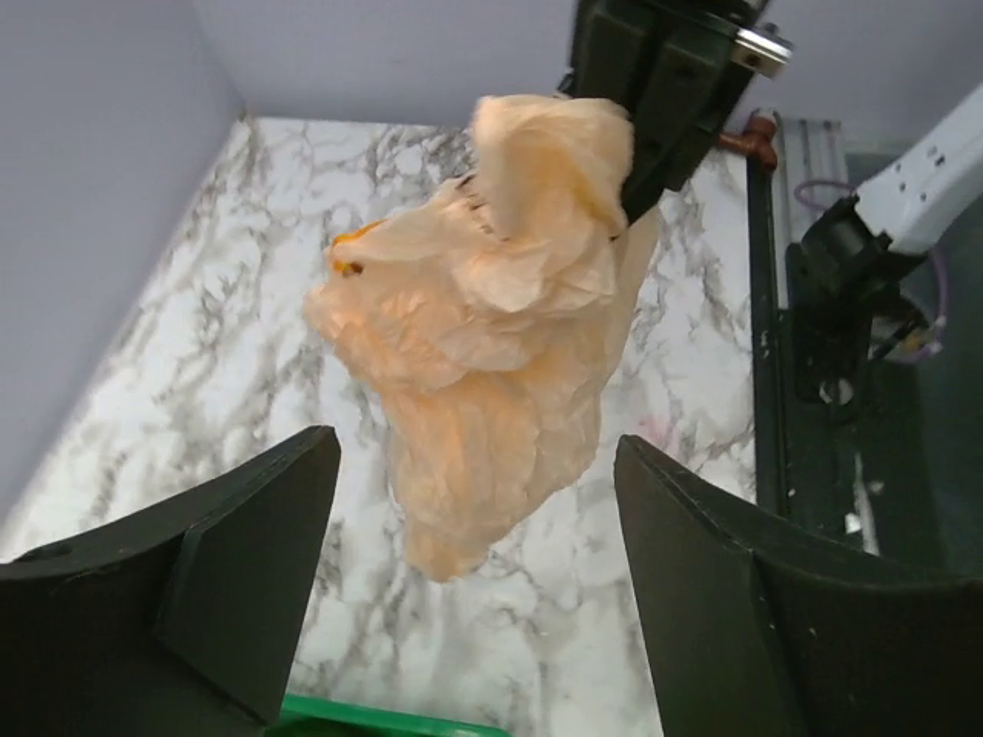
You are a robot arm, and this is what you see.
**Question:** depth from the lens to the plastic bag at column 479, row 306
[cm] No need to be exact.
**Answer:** The plastic bag sits 20 cm from the camera.

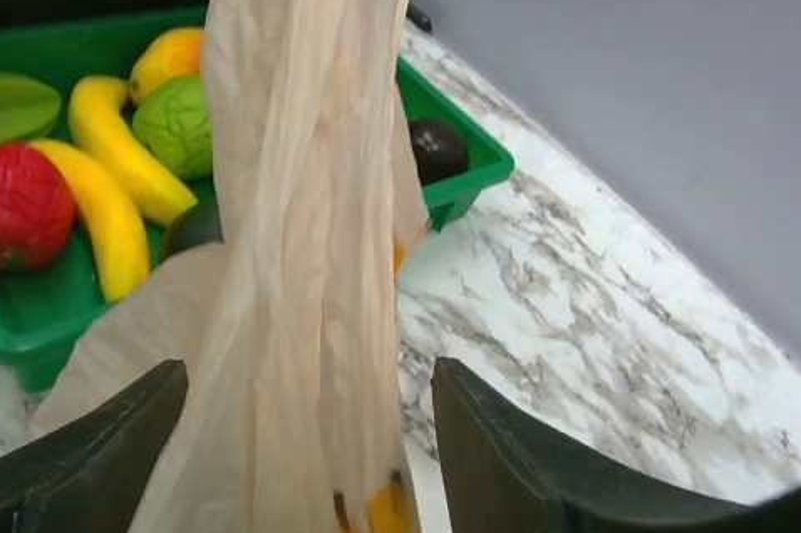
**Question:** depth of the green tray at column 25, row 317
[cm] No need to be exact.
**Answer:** The green tray sits 36 cm from the camera.

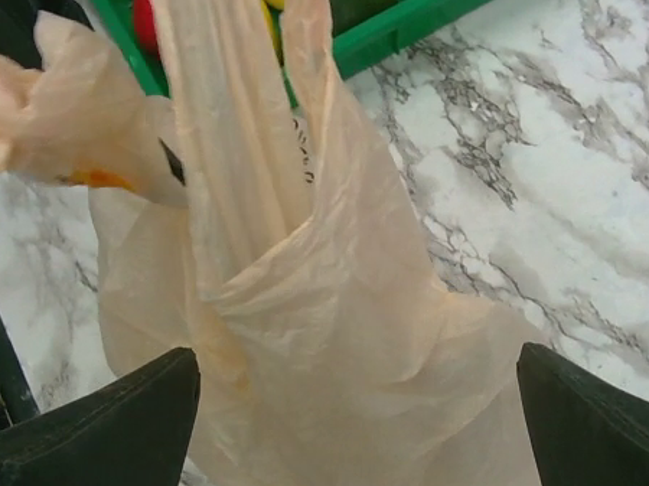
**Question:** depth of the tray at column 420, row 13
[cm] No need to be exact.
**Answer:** The tray at column 420, row 13 sits 42 cm from the camera.

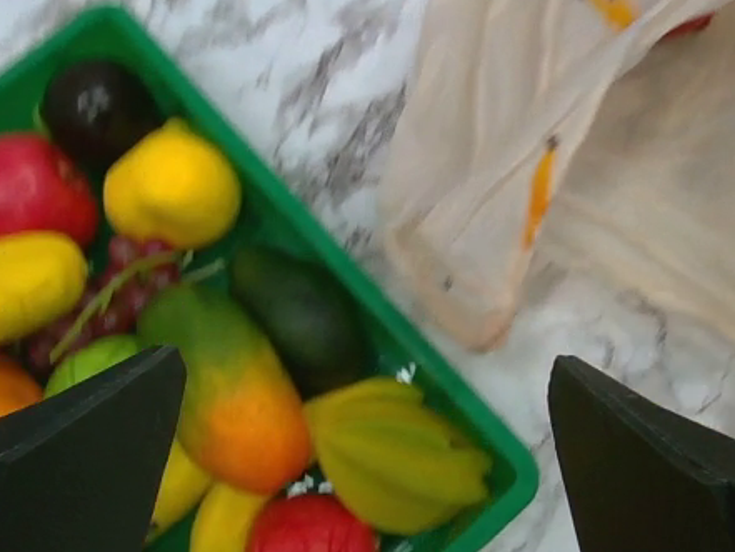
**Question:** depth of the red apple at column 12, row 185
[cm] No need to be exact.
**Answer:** The red apple at column 12, row 185 sits 34 cm from the camera.

